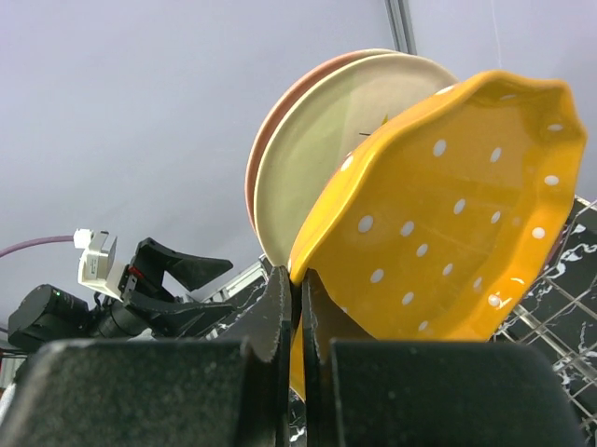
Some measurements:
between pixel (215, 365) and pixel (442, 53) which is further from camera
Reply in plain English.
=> Pixel (442, 53) sits farther back.
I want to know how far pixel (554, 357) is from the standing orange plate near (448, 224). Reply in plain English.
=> Around 0.481 m.
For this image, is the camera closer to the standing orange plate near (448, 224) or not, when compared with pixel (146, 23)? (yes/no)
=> yes
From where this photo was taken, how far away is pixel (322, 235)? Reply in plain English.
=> Somewhere near 0.126 m.
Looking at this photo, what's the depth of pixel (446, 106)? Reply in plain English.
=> 0.144 m or so.
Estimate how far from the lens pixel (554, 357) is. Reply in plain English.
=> Somewhere near 0.537 m.
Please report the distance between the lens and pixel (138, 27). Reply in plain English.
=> Estimated at 0.559 m.
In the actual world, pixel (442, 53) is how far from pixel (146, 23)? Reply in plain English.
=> It comes to 0.528 m.
